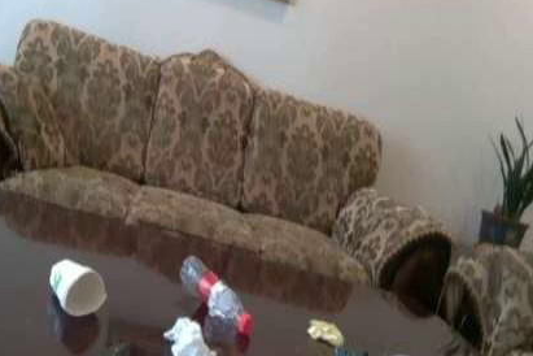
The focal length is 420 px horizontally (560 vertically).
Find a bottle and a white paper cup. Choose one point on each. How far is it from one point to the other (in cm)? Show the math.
Bottle: pixel (200, 281), depth ≈ 96.8 cm
White paper cup: pixel (77, 285), depth ≈ 77.7 cm
Offset across the image ≈ 22.5 cm
Depth offset = 96.8 - 77.7 = 19.1 cm
Total distance = √(offset across the image² + depth offset²) = √(22.5² + 19.1²) = 29.5 cm
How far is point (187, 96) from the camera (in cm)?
234.3
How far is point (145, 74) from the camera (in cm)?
232.8
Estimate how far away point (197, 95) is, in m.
2.349
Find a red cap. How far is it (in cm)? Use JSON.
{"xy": [244, 321], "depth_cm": 89.9}
